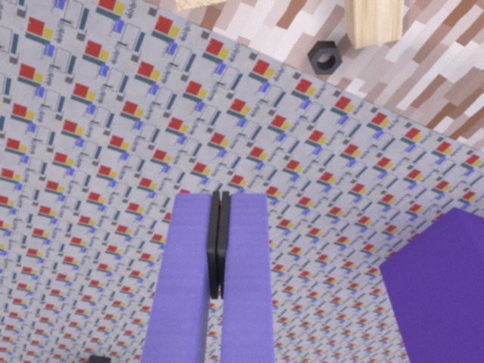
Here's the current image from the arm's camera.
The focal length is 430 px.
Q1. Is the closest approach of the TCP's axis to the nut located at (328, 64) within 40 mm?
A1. No.

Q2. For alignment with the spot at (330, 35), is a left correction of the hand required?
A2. No.

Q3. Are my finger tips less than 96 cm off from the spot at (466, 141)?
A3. Yes.

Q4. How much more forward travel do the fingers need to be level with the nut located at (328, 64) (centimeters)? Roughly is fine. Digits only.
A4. 26

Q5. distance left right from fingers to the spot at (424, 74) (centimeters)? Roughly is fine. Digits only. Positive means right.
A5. +18

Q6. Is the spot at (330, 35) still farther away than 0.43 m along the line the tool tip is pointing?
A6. No.

